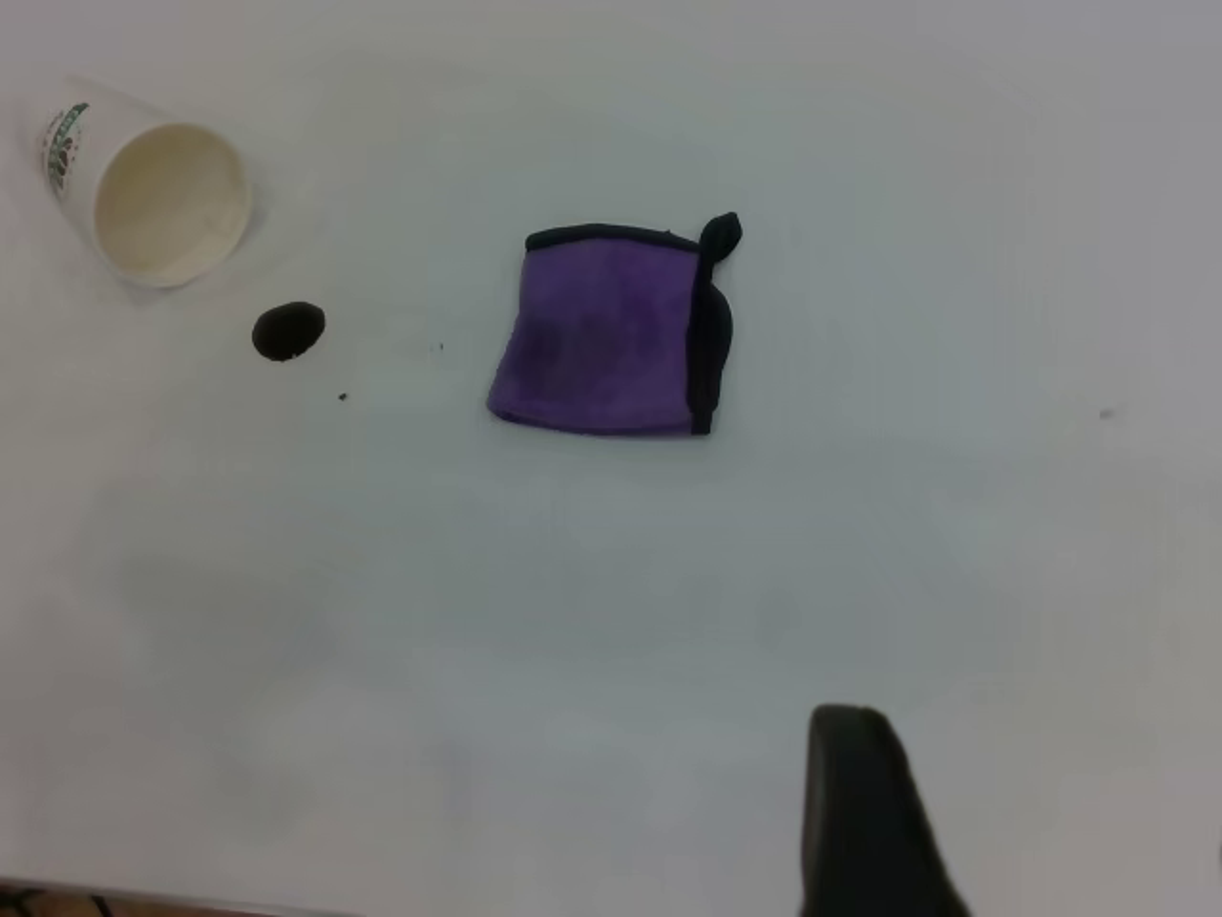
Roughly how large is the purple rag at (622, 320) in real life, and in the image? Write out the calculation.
Physical size ≈ 10.8 cm
Endpoints: (521, 310), (730, 331)
Size in pixels = √((730 − 521)² + (331 − 310)²) = 210 px
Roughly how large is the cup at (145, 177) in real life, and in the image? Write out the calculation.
Physical size ≈ 13.4 cm
Endpoints: (63, 85), (219, 260)
Size in pixels = √((219 − 63)² + (260 − 85)²) = 234 px
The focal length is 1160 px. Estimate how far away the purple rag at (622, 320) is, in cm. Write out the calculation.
Depth = focal length × physical size ÷ size in pixels = 1160 × 10.8 ÷ 210 = 59.7 cm
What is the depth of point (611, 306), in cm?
59.5
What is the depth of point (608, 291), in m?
0.599
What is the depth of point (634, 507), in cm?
54.6
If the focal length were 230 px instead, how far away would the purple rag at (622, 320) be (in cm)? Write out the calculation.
Depth = focal length × physical size ÷ size in pixels = 230 × 10.8 ÷ 210 = 11.8 cm
